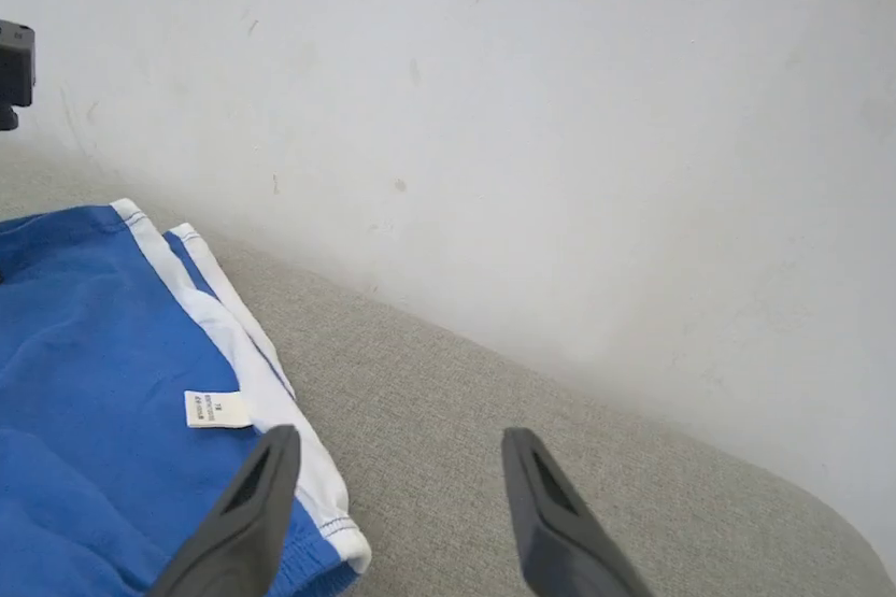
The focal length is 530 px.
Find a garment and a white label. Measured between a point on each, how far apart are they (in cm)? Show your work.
Garment: pixel (25, 377), depth: about 22.6 cm
White label: pixel (216, 409), depth: about 24.1 cm
Gap across the image: about 8.0 cm
Depth gap = 24.1 - 22.6 = 1.5 cm
Straight-line distance = sqrt(gap across the image^2 + depth gap^2) = sqrt(8.0^2 + 1.5^2) = 8.1 cm
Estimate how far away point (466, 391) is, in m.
0.341
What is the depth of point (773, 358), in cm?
41.4
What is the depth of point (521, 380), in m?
0.366
